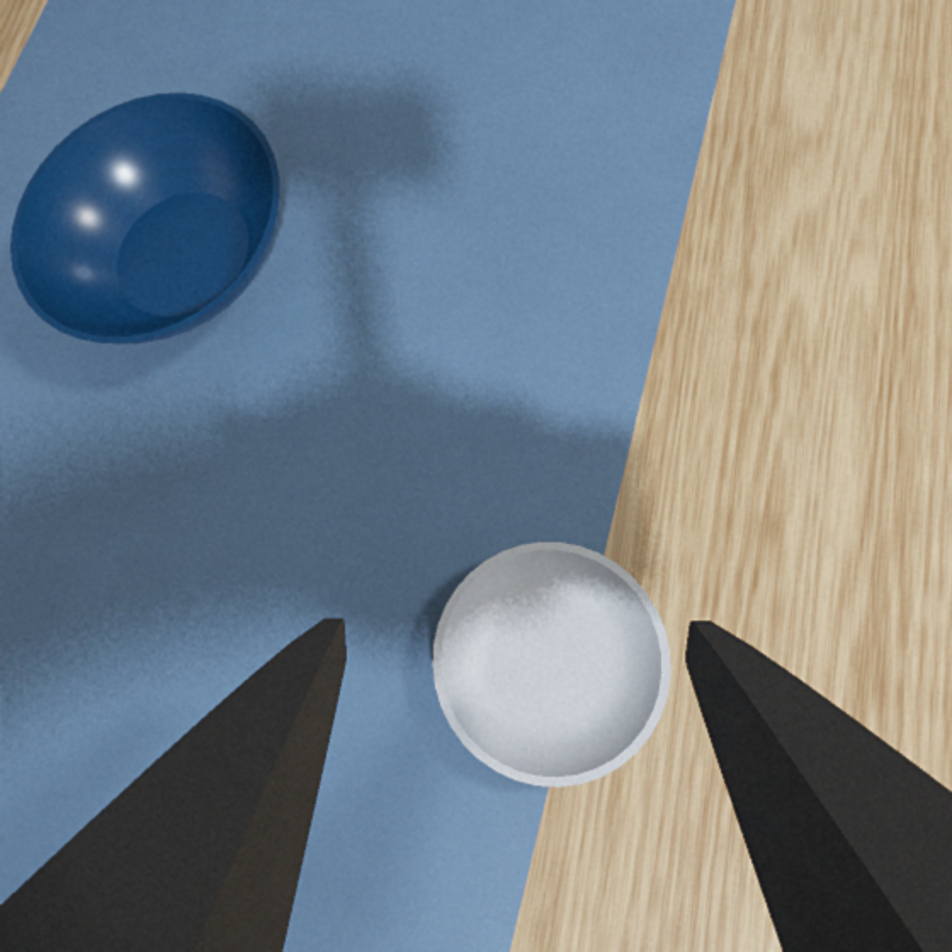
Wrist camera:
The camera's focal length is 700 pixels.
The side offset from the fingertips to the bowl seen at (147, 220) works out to 17.2 cm to the left.
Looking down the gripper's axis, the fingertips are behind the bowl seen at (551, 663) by 6.8 cm.
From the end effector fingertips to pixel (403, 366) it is 16.3 cm.
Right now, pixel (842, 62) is 30.9 cm from the gripper tips.
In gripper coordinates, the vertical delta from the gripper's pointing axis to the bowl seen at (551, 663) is 5.9 cm down.
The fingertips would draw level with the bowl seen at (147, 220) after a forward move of 21.6 cm.
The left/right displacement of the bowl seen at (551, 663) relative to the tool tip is 1.8 cm to the right.
